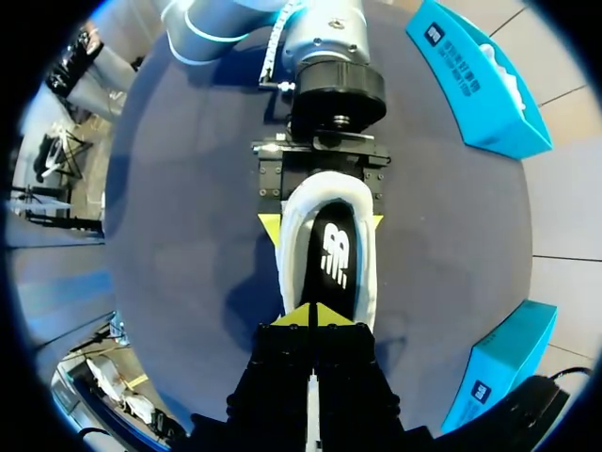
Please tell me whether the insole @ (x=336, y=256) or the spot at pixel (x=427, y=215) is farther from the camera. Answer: The spot at pixel (x=427, y=215).
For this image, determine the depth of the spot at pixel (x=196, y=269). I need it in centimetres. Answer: 20.8 centimetres.
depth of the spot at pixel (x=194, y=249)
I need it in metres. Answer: 0.209 metres.
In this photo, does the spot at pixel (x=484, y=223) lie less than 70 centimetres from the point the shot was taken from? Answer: Yes.
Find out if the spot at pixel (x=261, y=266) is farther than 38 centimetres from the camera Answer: No.
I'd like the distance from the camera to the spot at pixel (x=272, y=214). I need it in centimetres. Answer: 17.2 centimetres.
